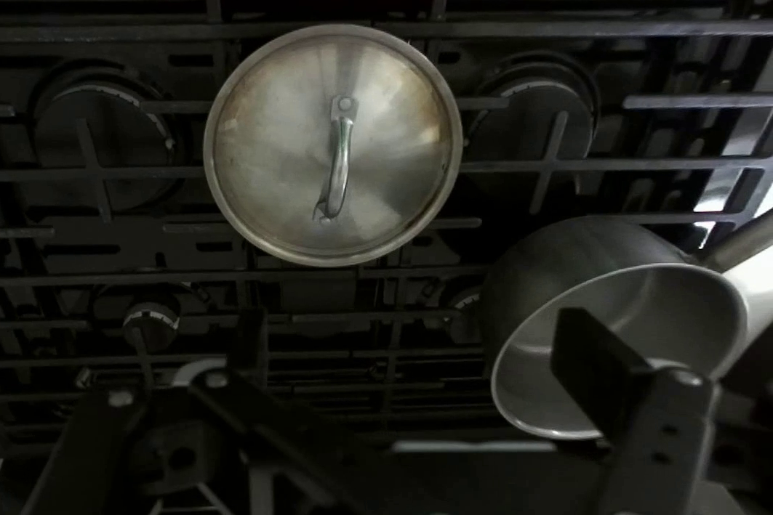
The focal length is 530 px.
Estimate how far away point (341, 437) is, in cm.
9.0
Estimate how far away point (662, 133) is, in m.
0.43
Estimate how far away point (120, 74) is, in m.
0.39
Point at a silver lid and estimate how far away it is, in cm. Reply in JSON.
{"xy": [334, 129], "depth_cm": 38.4}
